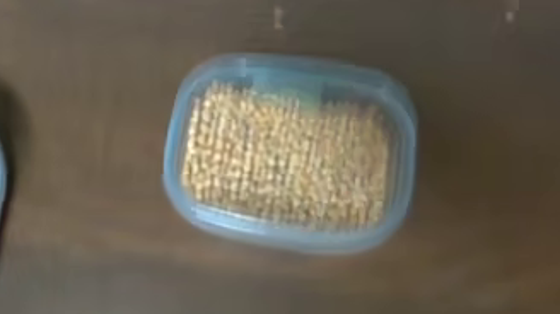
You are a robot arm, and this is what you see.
**Estimate depth: the surface at (521, 226). Answer in cm. A rough figure will do.**
44cm

**Give me the depth of the surface at (65, 101). Answer in cm. A rough figure will do.**
45cm

**the depth at the surface at (241, 74) in cm? A rough figure will do.**
39cm

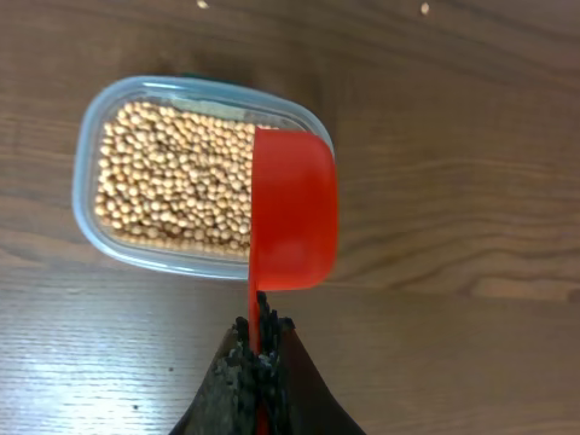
**Estimate depth: the surface at (575, 81). Answer in cm. A rough figure will do.**
39cm

**Give me the depth of the surface at (215, 227). Answer in cm. A rough figure will do.**
27cm

**the depth at the surface at (415, 166) in cm? A rough figure will do.**
36cm

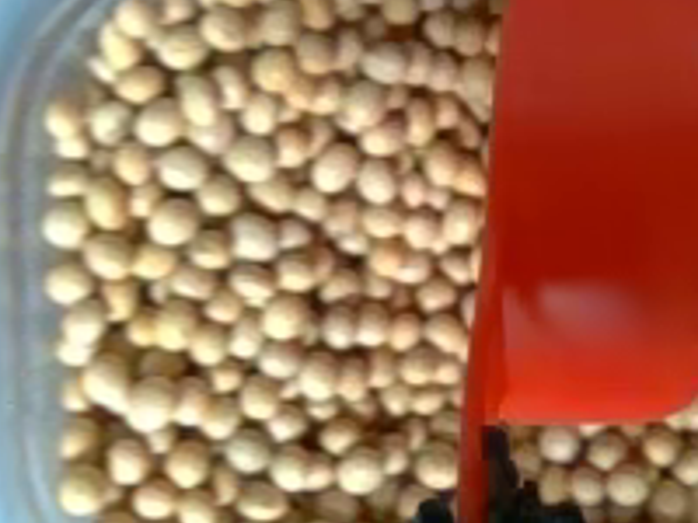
**Estimate depth: the surface at (179, 319). Answer in cm. A rough figure will do.**
17cm

**Give me the depth of the surface at (629, 437). Answer in cm. A rough figure will do.**
18cm

**the depth at the surface at (668, 468) in cm? A rough figure will do.**
18cm

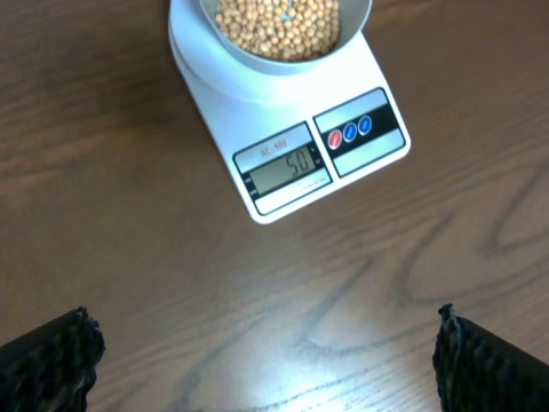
**Estimate depth: the surface at (470, 22). Answer in cm. A rough figure will do.**
35cm

**Give me the depth of the surface at (368, 147). Answer in cm. A rough figure will do.**
31cm

**the depth at the surface at (276, 155) in cm? A rough figure will do.**
30cm

